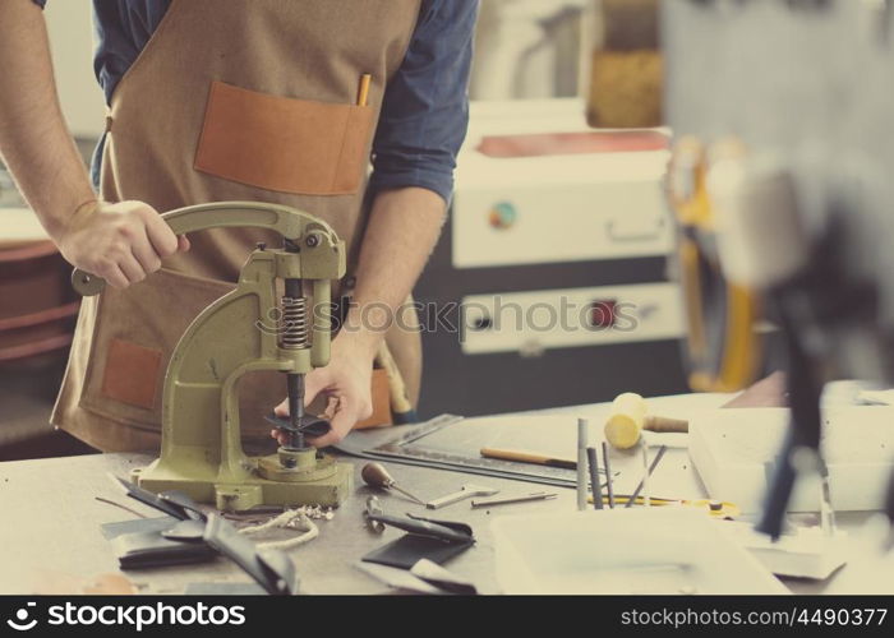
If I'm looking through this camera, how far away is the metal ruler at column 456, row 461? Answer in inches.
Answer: About 82 in.
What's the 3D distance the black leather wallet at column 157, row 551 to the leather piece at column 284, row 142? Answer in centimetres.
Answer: Just about 54 cm.
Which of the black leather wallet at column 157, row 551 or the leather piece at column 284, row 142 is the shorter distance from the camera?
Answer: The black leather wallet sits closer.
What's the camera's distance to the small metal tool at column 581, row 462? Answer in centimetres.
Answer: The small metal tool at column 581, row 462 sits about 187 cm away.
